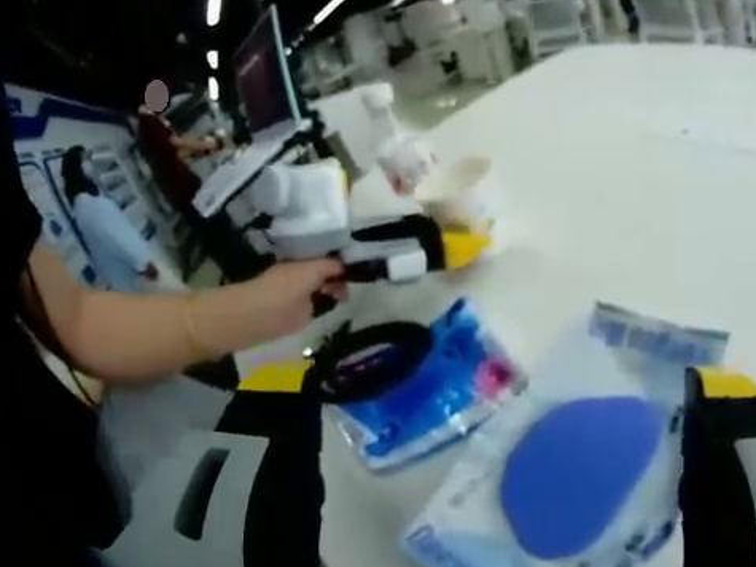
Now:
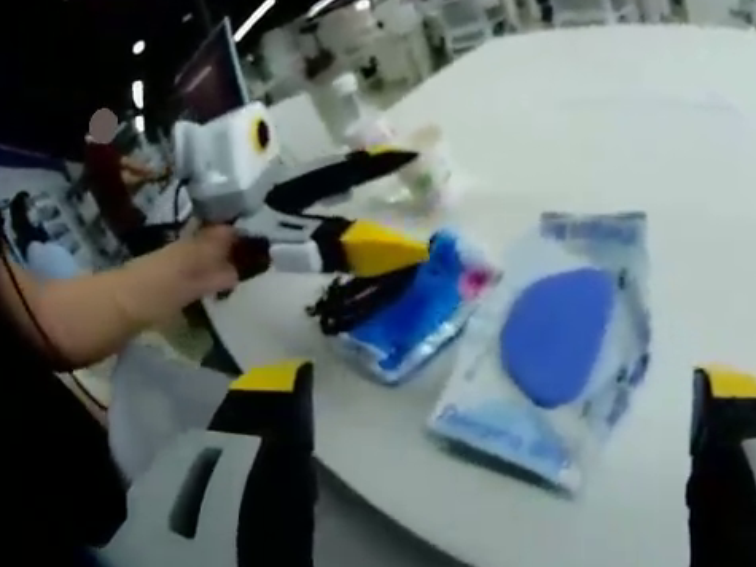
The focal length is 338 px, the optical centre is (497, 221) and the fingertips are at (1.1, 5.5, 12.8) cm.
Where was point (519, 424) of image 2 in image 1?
out of view
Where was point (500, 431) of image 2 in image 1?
out of view
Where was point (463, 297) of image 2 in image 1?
[480, 391]
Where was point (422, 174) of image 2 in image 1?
[457, 219]
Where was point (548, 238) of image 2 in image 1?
[597, 338]
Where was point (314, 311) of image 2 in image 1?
[312, 358]
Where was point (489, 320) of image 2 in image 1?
[497, 439]
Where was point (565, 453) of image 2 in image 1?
out of view
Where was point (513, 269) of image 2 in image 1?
[541, 380]
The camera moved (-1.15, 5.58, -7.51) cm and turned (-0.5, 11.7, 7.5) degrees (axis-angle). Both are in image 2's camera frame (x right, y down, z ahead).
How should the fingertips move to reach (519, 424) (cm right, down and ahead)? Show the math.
Match in image 1: out of view, so can't triangulate
Depth ≈ 18.3 cm
Right of the camera ≈ 1.4 cm
Down from the camera ≈ 12.7 cm
Offset = (right, down, depth) - fingertips = (1.4, 12.7, 18.3) - (1.1, 5.5, 12.8) = (0.3, 7.2, 5.5) cm
Between the fingers? no
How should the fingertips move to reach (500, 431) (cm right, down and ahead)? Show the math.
Match in image 1: out of view, so can't triangulate
Depth ≈ 17.6 cm
Right of the camera ≈ 0.2 cm
Down from the camera ≈ 12.8 cm
Offset = (right, down, depth) - fingertips = (0.2, 12.8, 17.6) - (1.1, 5.5, 12.8) = (-0.9, 7.3, 4.8) cm
Between the fingers? no
